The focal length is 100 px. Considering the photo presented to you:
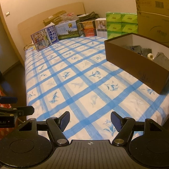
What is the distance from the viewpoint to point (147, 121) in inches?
2.86

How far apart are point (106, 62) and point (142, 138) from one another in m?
0.490

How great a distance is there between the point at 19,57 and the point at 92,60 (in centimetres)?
171.5

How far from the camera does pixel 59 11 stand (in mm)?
1345

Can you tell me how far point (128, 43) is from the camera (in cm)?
53.7

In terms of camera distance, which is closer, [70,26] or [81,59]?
[81,59]

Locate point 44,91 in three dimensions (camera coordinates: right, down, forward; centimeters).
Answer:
(-19.5, 3.2, 45.1)

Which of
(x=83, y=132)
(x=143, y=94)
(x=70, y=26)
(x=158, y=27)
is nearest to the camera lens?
(x=83, y=132)

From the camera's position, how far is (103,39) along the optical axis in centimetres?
76.6

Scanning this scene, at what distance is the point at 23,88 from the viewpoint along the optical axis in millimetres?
1616

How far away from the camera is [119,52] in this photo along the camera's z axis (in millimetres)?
397

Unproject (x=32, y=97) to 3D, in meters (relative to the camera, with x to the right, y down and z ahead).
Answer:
(-0.265, 0.061, 0.443)

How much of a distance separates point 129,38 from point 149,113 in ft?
1.568

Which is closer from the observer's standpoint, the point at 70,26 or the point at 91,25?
the point at 91,25

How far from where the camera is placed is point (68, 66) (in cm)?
55.8

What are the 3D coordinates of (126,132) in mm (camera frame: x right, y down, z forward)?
(32, 37, 64)

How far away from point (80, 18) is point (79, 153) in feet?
5.791

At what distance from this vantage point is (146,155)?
0.035 m

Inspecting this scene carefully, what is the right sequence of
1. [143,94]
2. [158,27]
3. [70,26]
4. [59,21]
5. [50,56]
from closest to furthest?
[143,94] < [158,27] < [50,56] < [70,26] < [59,21]

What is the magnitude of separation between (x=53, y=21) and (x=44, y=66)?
113.0cm

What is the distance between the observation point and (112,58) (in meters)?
0.472

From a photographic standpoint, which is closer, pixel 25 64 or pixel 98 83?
pixel 98 83

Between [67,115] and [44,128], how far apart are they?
0.040 metres
